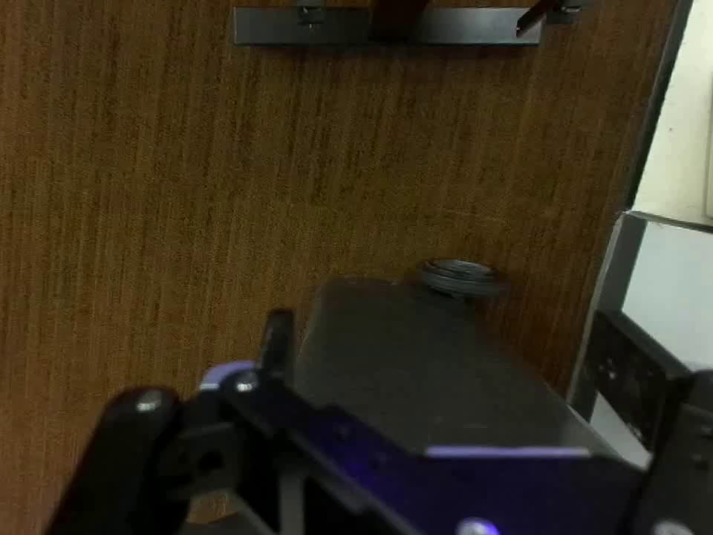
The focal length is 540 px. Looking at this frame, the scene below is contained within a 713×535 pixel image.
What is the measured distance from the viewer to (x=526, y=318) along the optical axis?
1217mm

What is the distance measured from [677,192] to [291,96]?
81.9 centimetres

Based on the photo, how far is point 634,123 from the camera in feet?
3.705

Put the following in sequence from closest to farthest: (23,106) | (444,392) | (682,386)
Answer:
(682,386) < (444,392) < (23,106)

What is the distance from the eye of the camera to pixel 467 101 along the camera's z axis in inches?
43.69

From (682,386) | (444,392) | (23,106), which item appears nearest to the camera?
(682,386)

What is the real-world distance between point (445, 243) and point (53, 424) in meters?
0.984

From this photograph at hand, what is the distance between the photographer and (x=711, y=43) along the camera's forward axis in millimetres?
1093

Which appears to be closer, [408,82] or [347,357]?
[347,357]

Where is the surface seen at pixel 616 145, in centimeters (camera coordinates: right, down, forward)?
(53.0, -25.0, 113.8)

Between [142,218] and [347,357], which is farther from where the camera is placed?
[142,218]

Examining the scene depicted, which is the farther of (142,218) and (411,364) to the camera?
(142,218)

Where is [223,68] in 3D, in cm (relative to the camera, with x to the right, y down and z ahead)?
(-26.4, -39.6, 107.8)

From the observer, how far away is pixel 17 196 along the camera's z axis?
1.116m

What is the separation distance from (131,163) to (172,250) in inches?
7.76

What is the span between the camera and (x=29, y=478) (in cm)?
126.3

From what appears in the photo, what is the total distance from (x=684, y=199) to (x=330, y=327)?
82.8 centimetres

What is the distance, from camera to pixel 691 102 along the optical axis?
1.116 m

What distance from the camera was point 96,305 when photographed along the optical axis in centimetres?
117.4

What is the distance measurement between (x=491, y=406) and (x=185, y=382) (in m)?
0.829

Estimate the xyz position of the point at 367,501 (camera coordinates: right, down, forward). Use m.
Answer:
(0.001, 0.033, 0.077)

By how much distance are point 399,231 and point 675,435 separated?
1.077 metres

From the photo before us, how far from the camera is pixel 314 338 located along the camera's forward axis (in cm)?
77.5
